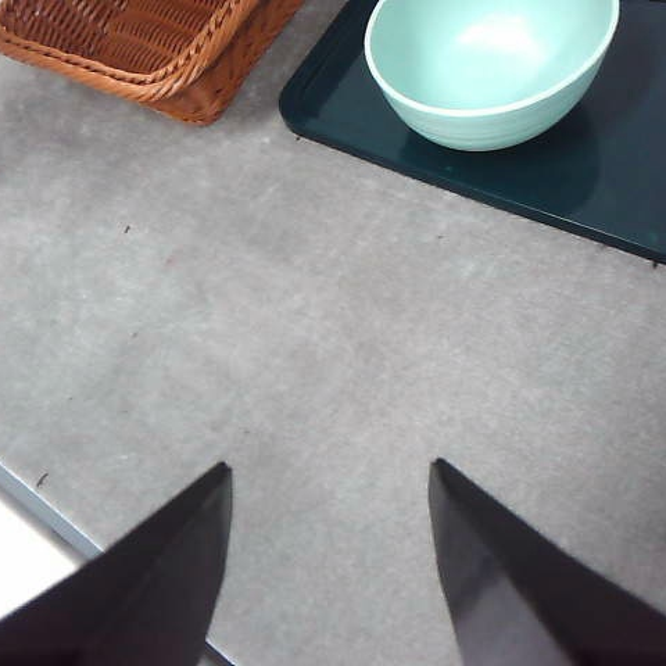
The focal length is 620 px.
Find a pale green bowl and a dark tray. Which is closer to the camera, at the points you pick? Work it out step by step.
Pale green bowl: pixel (477, 75), depth ≈ 36.2 cm
Dark tray: pixel (647, 172), depth ≈ 31.2 cm
Depths: 31.2 < 36.2
Answer: dark tray
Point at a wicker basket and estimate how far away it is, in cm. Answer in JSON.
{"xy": [207, 63], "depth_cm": 35.5}
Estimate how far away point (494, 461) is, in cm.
27.9
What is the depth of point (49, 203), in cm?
42.8
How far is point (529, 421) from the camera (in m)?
0.282
